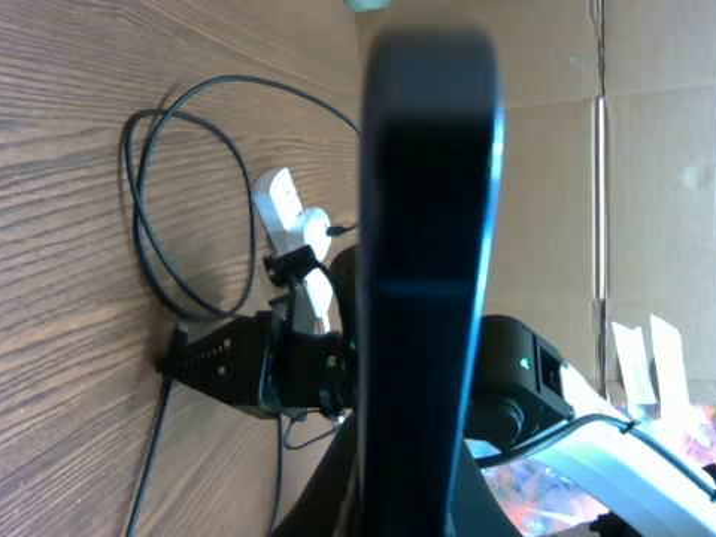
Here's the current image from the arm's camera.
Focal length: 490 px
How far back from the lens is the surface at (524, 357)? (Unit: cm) roughly 32.0cm
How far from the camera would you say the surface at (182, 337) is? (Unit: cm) roughly 41.1cm
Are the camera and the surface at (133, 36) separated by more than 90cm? nope
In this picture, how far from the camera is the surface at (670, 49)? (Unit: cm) roughly 82.6cm
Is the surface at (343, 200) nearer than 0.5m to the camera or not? nope
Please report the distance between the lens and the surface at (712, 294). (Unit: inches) roughly 35.0in
